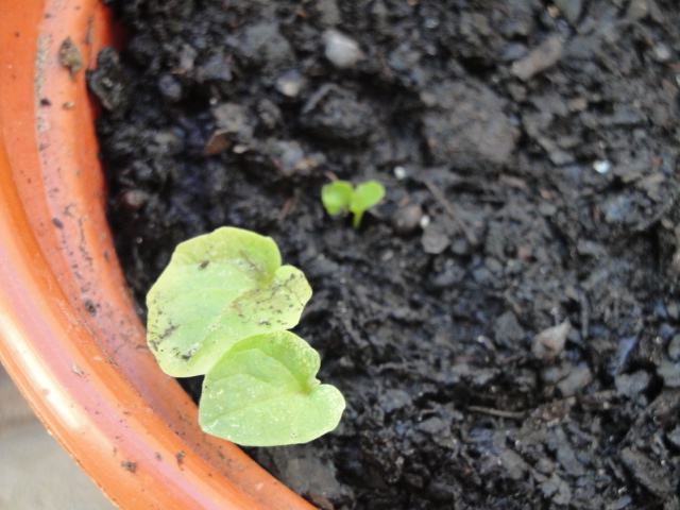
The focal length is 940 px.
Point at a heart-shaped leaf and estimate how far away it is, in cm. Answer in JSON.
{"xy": [219, 298], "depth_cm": 18.4}
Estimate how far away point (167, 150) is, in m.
0.208
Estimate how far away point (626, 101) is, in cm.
22.2
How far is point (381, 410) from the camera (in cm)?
19.5
